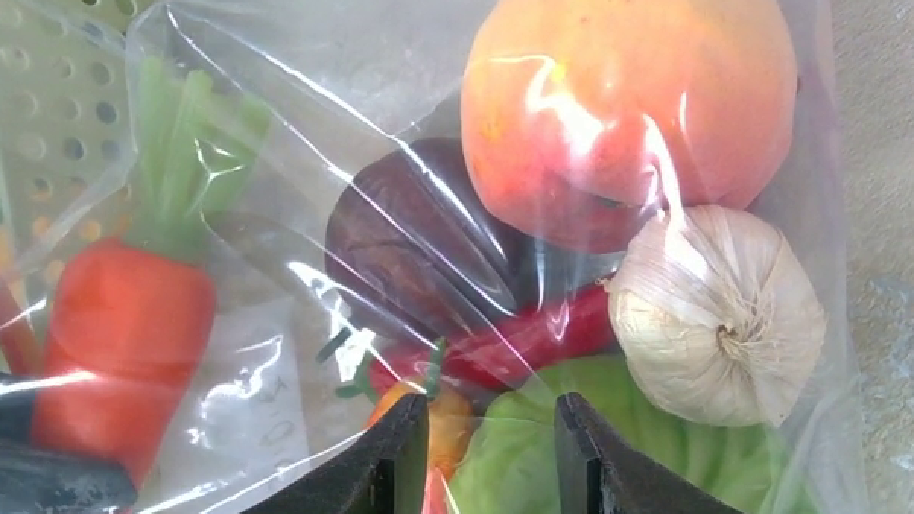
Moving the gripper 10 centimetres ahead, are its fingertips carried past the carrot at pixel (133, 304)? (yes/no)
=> yes
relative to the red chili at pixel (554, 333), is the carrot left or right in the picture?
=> left
